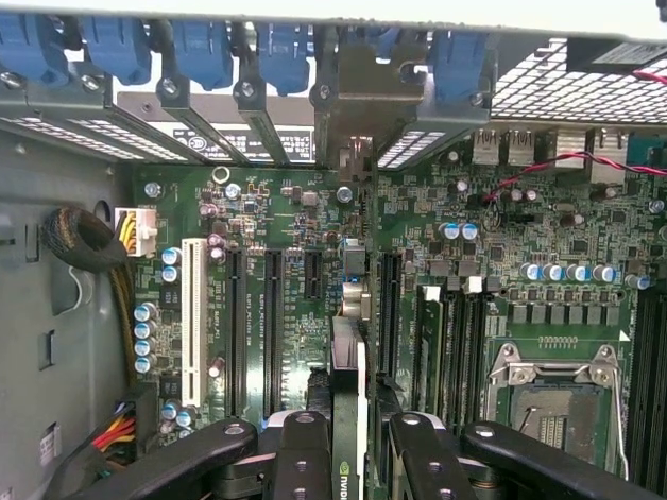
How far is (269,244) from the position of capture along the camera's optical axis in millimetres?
221

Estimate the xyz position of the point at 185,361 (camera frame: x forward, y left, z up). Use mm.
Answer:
(212, 76, -57)

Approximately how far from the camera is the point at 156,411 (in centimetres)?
21.6

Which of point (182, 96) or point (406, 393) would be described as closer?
point (182, 96)

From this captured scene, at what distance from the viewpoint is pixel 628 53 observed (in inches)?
3.35

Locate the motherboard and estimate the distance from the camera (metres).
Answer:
(500, 241), 0.225 metres

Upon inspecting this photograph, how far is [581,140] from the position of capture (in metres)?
0.196

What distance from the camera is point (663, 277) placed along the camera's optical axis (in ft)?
0.744

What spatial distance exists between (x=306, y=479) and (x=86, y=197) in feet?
0.543

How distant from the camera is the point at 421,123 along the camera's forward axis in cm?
11.7

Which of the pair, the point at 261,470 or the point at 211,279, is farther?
the point at 211,279

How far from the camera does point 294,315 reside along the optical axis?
224mm

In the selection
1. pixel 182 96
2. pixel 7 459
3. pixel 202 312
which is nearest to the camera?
pixel 182 96

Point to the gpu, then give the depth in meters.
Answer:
(349,379), 0.131 meters

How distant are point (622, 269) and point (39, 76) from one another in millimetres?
269

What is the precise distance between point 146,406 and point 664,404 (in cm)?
28.2

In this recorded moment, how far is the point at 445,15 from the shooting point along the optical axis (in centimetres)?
7.0

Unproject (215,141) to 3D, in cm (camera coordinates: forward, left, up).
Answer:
(16.1, 4.6, 4.2)
